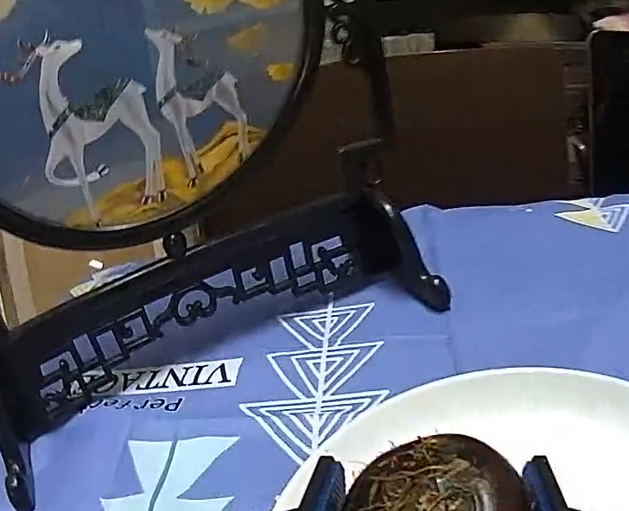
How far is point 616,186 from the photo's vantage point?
1004mm

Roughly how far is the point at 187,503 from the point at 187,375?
5.41 inches

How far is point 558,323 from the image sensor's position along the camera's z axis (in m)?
0.380

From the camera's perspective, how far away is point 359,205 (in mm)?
462

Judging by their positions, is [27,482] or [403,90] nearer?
[27,482]

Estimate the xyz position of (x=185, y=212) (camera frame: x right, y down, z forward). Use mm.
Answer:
(-98, -34, 394)

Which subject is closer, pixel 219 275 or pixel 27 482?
pixel 27 482

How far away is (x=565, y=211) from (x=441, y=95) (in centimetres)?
58.4

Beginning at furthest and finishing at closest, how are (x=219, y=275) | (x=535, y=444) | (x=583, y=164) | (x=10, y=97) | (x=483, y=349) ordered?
(x=583, y=164)
(x=219, y=275)
(x=483, y=349)
(x=10, y=97)
(x=535, y=444)

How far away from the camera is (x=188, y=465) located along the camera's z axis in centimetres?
32.4

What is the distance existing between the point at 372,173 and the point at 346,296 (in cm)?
11.5

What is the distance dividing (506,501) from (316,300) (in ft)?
1.314

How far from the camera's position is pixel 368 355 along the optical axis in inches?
15.68

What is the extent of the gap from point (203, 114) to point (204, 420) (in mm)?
220

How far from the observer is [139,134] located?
0.365m

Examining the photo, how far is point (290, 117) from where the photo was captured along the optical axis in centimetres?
40.5

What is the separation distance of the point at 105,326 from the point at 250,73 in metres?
0.218

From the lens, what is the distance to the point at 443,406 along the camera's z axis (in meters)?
0.291

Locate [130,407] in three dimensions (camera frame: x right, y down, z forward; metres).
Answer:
(-0.150, 0.113, 0.393)

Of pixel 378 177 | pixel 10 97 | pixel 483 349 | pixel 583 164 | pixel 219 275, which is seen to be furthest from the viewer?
pixel 583 164

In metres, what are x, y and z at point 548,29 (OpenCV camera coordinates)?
(0.489, -0.530, 1.039)

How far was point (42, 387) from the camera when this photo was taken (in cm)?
38.1

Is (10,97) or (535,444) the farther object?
(10,97)
